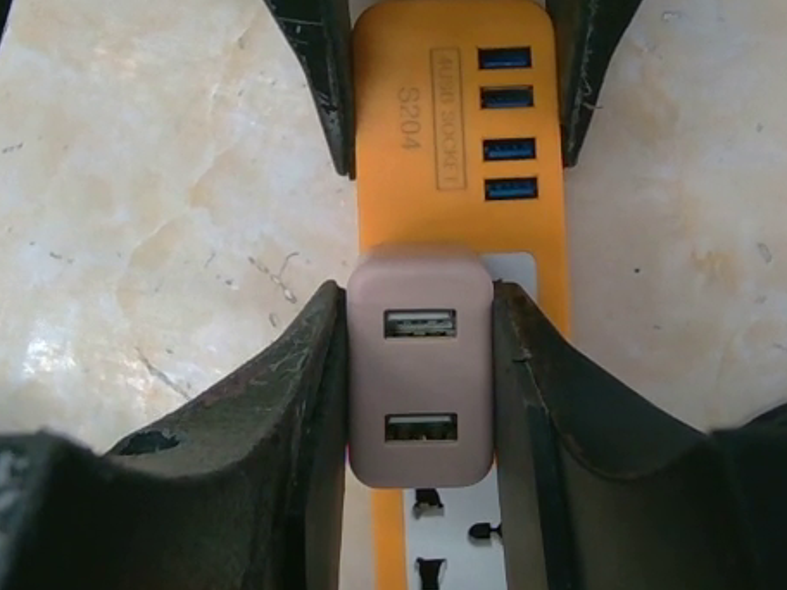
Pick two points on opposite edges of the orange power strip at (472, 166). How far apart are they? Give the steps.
True size ≈ 4.7 cm
Edges: (358, 172), (560, 163)
Size in the image = √((560 − 358)² + (172 − 163)²) = 202 px
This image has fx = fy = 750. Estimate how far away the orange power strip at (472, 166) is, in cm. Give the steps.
Distance from the camera = focal length × true size / size in the image = 750 × 4.7 / 202 = 17.5 cm
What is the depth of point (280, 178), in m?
0.205
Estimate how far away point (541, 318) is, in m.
0.122
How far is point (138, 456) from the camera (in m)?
0.068
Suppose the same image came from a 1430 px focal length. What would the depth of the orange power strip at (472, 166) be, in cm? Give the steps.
Distance from the camera = focal length × true size / size in the image = 1430 × 4.7 / 202 = 33.3 cm
